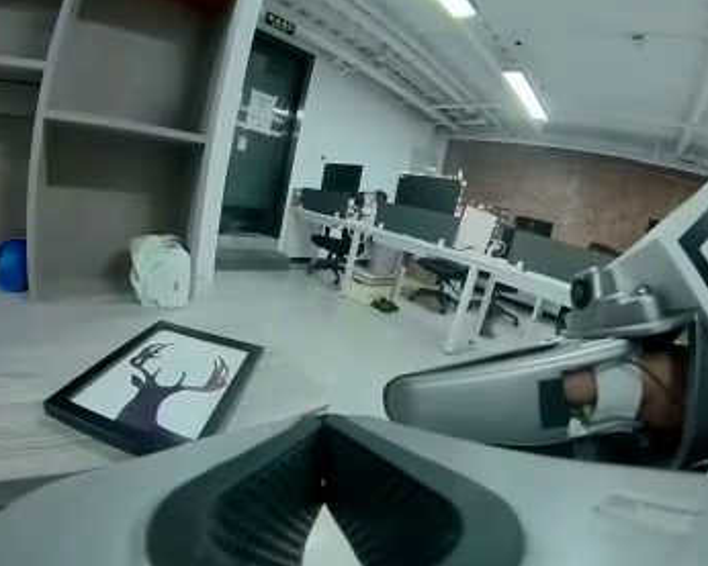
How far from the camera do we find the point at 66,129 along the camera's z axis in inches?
13.86

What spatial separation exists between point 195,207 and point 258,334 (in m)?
0.240

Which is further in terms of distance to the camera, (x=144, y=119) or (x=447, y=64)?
(x=447, y=64)

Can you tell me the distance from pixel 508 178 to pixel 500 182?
153 mm

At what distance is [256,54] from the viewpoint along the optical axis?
294.7 centimetres

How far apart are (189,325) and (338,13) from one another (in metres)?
3.584

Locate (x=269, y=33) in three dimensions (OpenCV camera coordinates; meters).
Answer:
(-0.892, -2.838, 2.801)

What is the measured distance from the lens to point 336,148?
3900 millimetres

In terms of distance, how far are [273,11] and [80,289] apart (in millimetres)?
3084

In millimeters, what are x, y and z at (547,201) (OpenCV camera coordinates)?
(3061, -1248, 4443)

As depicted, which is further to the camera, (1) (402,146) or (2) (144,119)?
(1) (402,146)

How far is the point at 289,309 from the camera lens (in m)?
2.519

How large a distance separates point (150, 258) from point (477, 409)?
48.4 centimetres

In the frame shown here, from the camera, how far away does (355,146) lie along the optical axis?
4.085 metres

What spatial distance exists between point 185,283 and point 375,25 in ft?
11.063

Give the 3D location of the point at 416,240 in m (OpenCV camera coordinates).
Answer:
(0.521, -0.354, 2.545)

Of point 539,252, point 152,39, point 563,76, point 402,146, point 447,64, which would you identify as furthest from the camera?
point 402,146

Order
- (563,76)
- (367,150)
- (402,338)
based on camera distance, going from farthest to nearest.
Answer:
1. (367,150)
2. (563,76)
3. (402,338)

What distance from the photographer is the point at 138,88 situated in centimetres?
41.2

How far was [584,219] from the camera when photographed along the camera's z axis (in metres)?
4.097

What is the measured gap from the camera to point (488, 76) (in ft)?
10.700

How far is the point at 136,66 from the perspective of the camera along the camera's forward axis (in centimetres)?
39.3
